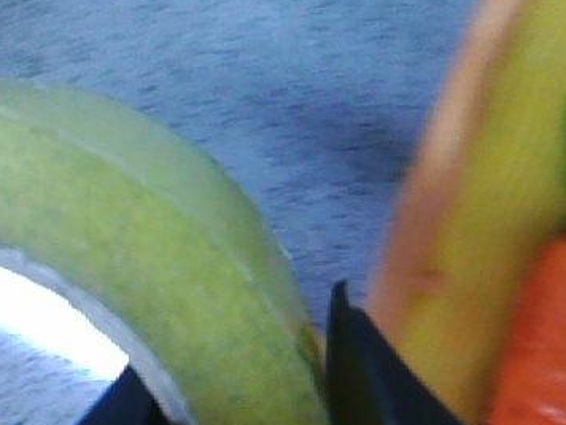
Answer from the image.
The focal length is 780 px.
Q: Which one is less deep in the scene, the point at (x=404, y=343) or the point at (x=315, y=366)?
A: The point at (x=315, y=366)
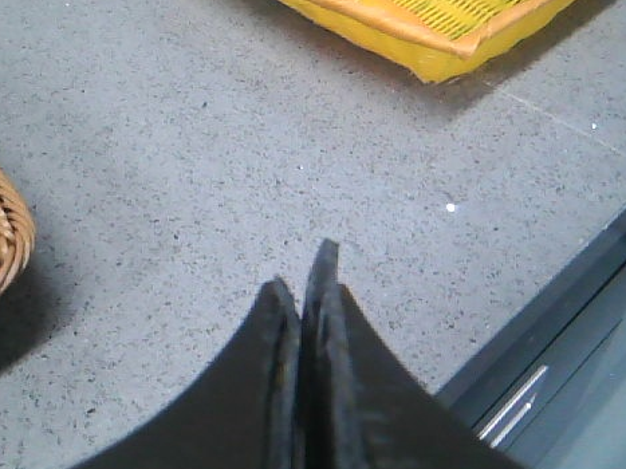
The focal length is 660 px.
Q: Which one is less deep in the scene, the point at (x=140, y=441) or the table at pixel (x=217, y=145)?
A: The point at (x=140, y=441)
